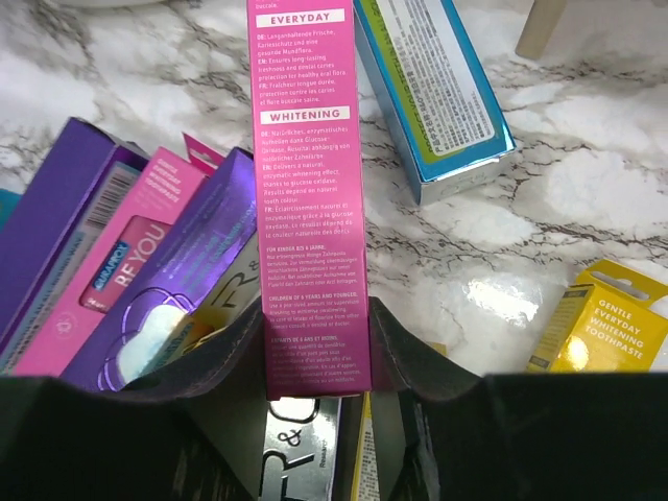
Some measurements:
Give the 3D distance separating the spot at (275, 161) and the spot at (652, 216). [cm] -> 20.8 centimetres.
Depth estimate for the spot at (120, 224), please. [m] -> 0.236 metres.
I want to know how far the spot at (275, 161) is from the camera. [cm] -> 12.2 centimetres.
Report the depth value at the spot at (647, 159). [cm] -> 21.9 centimetres.
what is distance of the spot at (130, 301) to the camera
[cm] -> 21.2 centimetres.
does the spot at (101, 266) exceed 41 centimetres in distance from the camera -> No.
